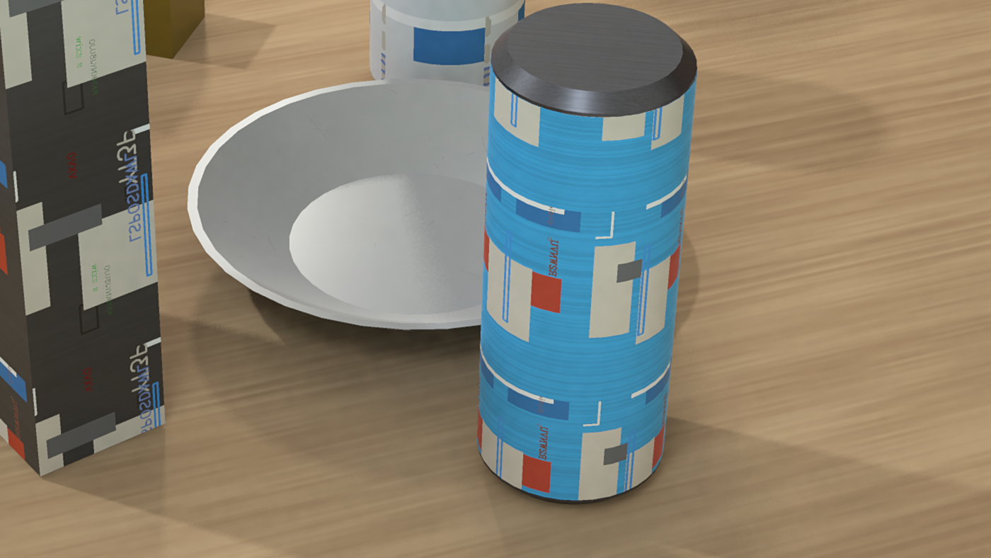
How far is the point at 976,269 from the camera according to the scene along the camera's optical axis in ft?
2.701

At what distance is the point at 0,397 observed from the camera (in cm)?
72.8

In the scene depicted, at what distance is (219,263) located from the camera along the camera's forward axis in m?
0.775

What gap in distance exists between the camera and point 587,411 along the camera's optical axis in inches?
27.52

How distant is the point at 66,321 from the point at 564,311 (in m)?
0.136

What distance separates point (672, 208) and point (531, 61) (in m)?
0.055

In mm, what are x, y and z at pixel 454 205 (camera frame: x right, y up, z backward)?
(-13, 24, -836)

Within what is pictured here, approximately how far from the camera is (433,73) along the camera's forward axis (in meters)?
0.878

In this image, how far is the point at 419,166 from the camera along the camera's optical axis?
852 mm

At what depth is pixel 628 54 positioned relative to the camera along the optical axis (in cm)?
66.1

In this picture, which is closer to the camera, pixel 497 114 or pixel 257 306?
pixel 497 114

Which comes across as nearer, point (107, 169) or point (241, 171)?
point (107, 169)

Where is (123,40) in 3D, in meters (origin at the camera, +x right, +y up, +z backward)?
(-0.096, 0.061, -0.668)

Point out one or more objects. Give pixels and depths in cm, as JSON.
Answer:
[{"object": "can", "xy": [582, 248], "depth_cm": 66.8}]

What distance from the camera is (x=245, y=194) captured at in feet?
2.694

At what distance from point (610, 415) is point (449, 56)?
0.690 feet

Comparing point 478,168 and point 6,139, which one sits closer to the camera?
point 6,139

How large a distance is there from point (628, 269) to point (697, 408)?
0.322ft
